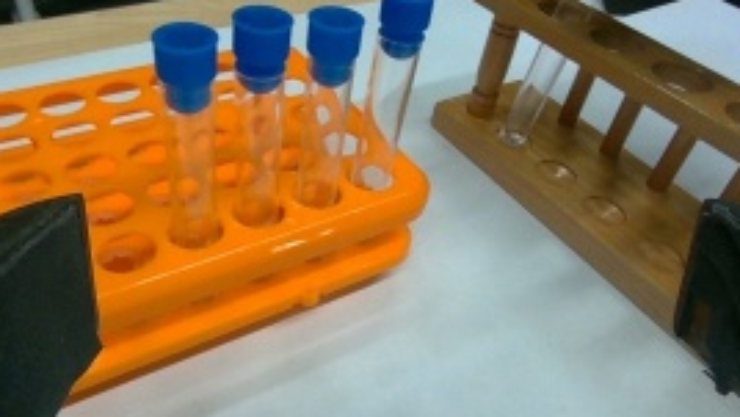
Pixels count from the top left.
Longest side of the blue cap at (183, 40) — how long in cm?
2.2 cm
Please tell me the depth of the wooden rack at (606, 200) as seen from the camera.
(a) 19.8 cm
(b) 27.8 cm
(b) 27.8 cm
Exceeds 3 cm in width: the blue cap at (183, 40)?
(a) No
(b) Yes
(a) No
How far does the wooden rack at (606, 200) sit from the blue cap at (183, 40)?
(a) 14.6 cm
(b) 21.3 cm
(b) 21.3 cm
